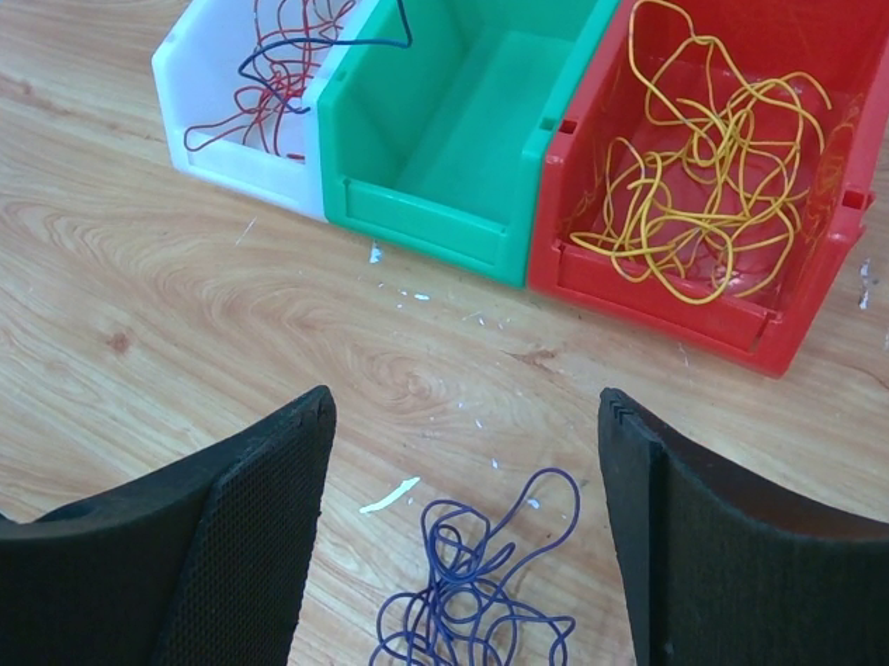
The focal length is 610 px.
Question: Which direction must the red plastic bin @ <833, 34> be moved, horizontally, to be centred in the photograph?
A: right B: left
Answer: B: left

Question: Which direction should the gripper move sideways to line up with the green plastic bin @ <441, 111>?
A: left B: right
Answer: A: left

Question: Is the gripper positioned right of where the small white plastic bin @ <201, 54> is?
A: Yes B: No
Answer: A: Yes

